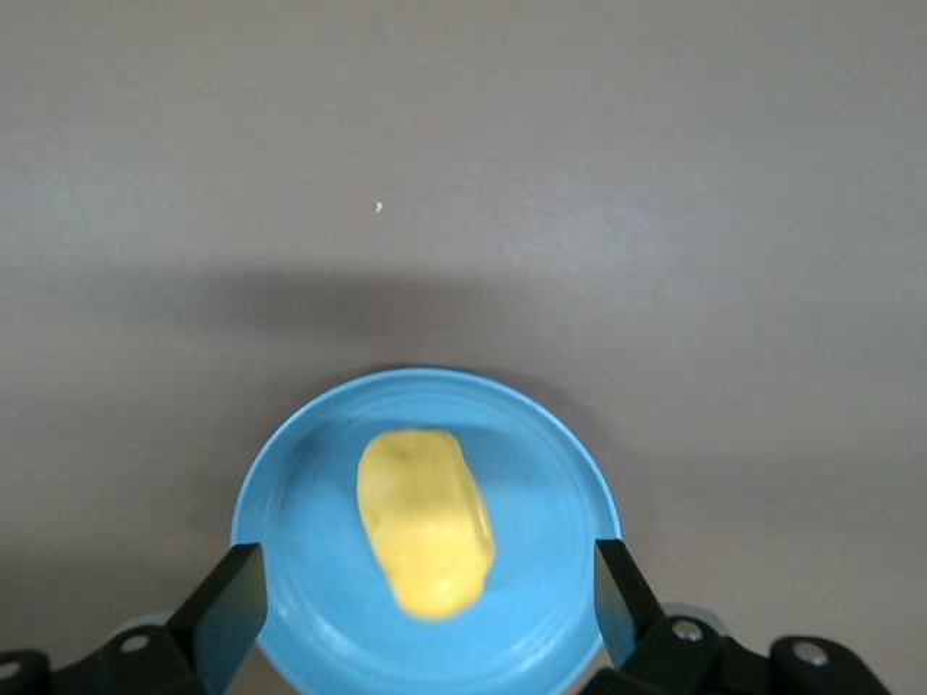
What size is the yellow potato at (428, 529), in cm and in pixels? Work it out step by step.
Real span: about 8.9 cm
Opposite edges: (392, 431), (460, 612)
Span in pixels = sqrt((460 - 392)^2 + (612 - 431)^2) = 193 px
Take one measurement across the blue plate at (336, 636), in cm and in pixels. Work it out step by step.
Real span: about 19.5 cm
Opposite edges: (232, 531), (619, 531)
Span in pixels = 619 - 232 = 387 px
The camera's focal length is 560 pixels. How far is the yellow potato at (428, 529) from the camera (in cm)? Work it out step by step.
Depth = focal length * real span / span in pixels = 560 * 8.9 / 193 = 25.8 cm
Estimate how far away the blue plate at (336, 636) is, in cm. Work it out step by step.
Depth = focal length * real span / span in pixels = 560 * 19.5 / 387 = 28.2 cm
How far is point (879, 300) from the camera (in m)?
0.280
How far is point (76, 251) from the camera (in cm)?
29.3
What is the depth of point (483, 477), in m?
0.292
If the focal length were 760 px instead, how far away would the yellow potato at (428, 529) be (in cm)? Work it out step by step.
Depth = focal length * real span / span in pixels = 760 * 8.9 / 193 = 35.0 cm
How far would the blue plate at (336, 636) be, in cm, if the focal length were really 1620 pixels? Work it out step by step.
Depth = focal length * real span / span in pixels = 1620 * 19.5 / 387 = 81.6 cm
